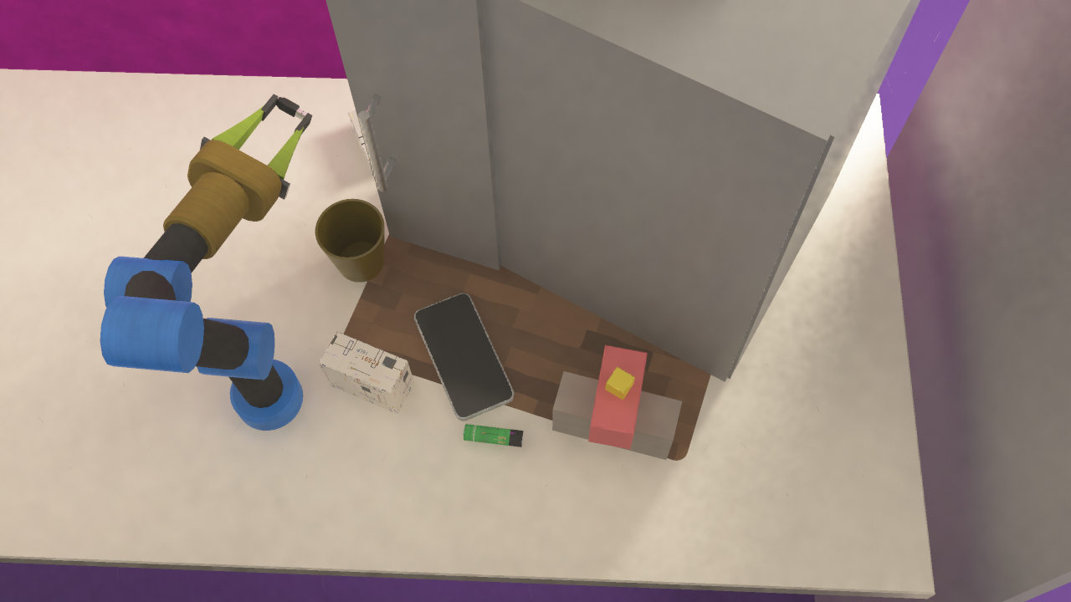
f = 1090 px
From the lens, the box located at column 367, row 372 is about 3.9ft away.
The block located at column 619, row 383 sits 3.6ft from the camera.
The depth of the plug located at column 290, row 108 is 4.0ft.
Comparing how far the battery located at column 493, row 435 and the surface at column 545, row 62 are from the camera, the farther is the battery located at column 493, row 435.
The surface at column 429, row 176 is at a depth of 3.8ft.
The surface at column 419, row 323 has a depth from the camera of 4.2ft.
